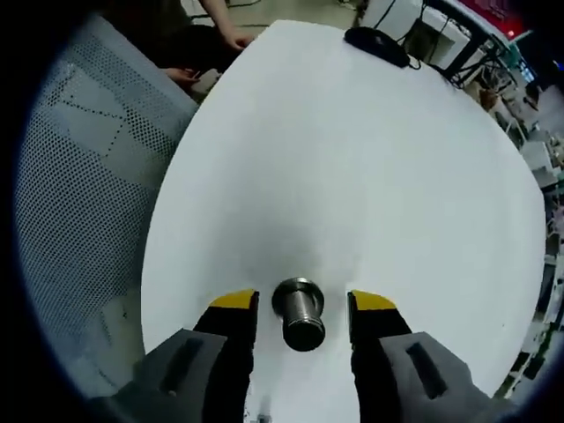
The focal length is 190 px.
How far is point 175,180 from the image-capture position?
0.15m

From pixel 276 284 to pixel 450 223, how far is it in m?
0.20

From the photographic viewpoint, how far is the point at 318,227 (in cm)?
14.9

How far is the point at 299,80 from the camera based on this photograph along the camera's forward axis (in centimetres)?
18.1

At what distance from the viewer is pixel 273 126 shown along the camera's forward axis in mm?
166

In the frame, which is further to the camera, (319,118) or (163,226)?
(319,118)

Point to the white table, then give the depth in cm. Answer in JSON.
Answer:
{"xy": [370, 167], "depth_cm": 16.2}

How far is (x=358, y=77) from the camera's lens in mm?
189

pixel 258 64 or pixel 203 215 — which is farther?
pixel 258 64

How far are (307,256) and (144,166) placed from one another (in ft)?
0.61

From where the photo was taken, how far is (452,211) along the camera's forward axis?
159 millimetres

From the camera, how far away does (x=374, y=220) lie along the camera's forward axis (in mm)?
152

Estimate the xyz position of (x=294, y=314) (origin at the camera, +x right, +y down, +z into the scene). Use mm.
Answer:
(1, 48, 79)

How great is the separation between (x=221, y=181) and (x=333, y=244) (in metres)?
0.11

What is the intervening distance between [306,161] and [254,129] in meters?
0.06

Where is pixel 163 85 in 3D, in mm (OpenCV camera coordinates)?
(-135, -132, 125)

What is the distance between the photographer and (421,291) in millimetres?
141

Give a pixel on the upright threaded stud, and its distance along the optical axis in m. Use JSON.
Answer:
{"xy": [299, 315], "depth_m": 0.075}
